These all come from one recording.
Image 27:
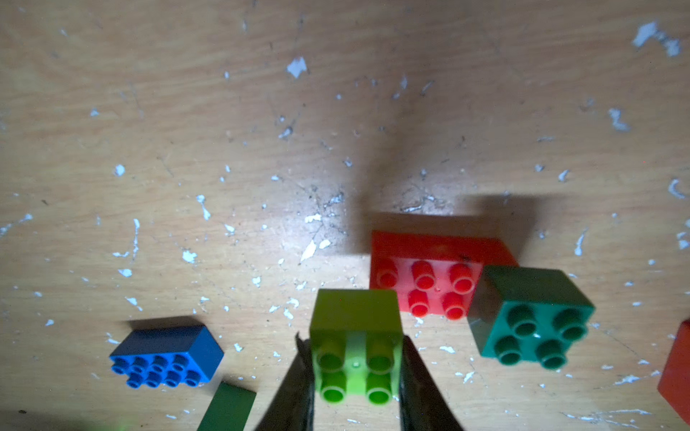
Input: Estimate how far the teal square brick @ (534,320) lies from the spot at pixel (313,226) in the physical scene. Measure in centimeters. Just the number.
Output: 9.5
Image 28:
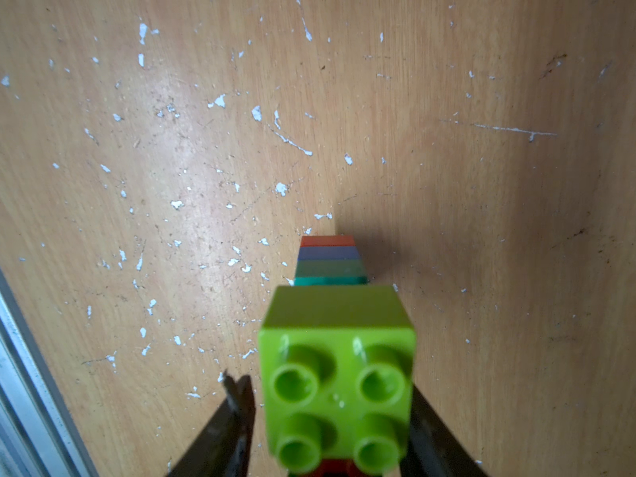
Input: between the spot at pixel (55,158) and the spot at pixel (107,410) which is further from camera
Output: spot at pixel (107,410)
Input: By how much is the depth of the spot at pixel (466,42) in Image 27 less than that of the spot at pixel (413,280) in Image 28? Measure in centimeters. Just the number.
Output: 13.1
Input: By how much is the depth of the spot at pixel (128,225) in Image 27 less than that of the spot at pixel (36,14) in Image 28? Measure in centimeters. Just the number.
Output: 3.1
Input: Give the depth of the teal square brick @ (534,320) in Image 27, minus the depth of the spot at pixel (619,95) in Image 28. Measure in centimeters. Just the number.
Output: -9.9
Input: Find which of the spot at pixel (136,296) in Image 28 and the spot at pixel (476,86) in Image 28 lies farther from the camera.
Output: spot at pixel (136,296) in Image 28
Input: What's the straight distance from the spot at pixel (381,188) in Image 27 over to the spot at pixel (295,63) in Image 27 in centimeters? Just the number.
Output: 5.9
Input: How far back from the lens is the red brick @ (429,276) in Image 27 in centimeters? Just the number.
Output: 9.8
